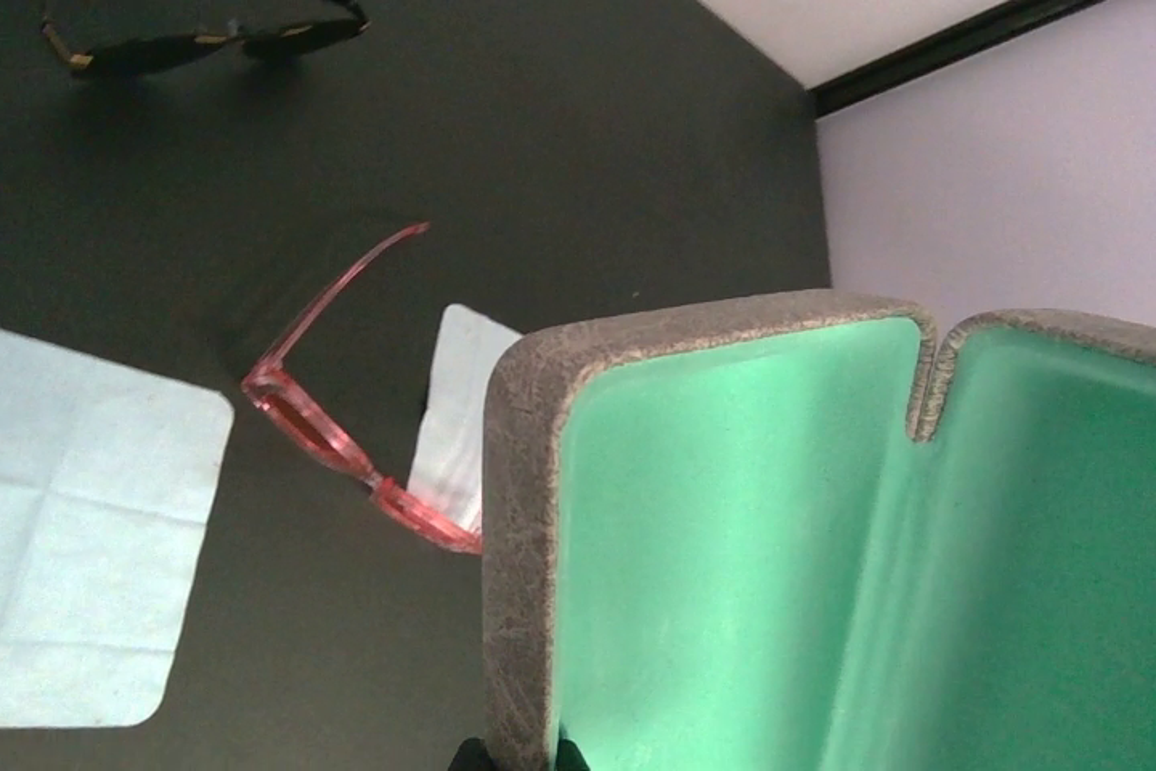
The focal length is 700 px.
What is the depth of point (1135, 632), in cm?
9.0
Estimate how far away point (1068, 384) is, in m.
0.09
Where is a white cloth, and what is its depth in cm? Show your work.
Pixel: (28, 453)
Edges: (33, 339), (33, 725)
Size in pixels = 725 - 339 = 386 px
True size ~ 14.4 cm
Distance from the camera = focal length * true size / size in pixels = 700 * 14.4 / 386 = 26.1 cm
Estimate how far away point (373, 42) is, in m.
0.40
